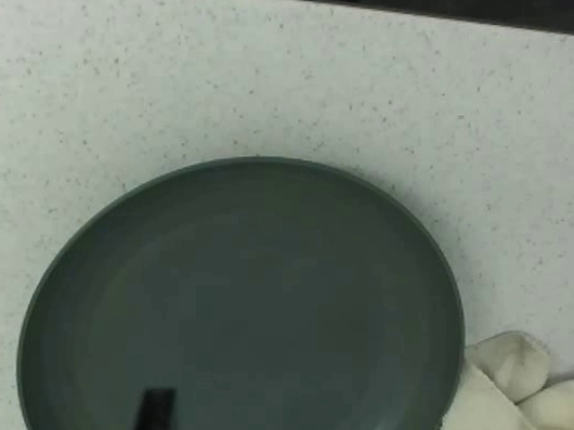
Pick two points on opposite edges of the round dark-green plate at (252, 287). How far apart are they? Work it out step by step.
Physical span ≈ 24.5 cm
Edges: (50, 265), (442, 414)
Span in pixels = sqrt((442 - 50)^2 + (414 - 265)^2) = 419 px
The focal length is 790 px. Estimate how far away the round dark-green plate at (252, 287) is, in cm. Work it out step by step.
Distance = focal length * physical span / span in pixels = 790 * 24.5 / 419 = 46.2 cm
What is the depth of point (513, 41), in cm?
41.4
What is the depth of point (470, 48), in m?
0.413
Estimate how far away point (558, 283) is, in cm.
48.5
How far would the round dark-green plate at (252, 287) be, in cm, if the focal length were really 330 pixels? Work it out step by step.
Distance = focal length * physical span / span in pixels = 330 * 24.5 / 419 = 19.3 cm
